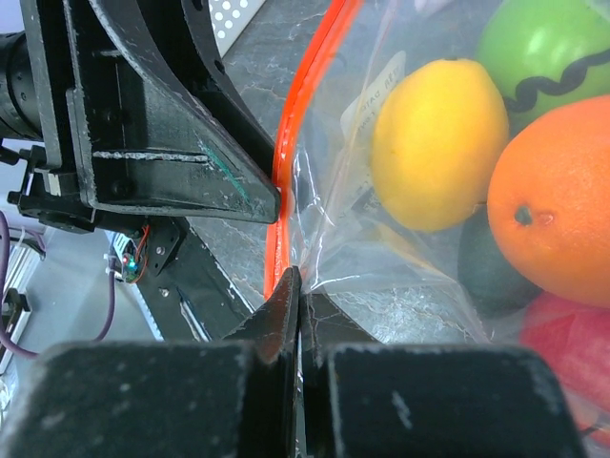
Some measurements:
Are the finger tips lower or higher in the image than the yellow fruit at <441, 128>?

Lower.

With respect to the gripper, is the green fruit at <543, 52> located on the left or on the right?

Right.

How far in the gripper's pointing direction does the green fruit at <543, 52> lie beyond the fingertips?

Approx. 8.5 cm.

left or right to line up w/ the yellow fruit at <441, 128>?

Right.

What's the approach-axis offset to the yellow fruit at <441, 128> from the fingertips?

Approx. 6.0 cm.

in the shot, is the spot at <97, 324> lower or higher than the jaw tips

Lower.

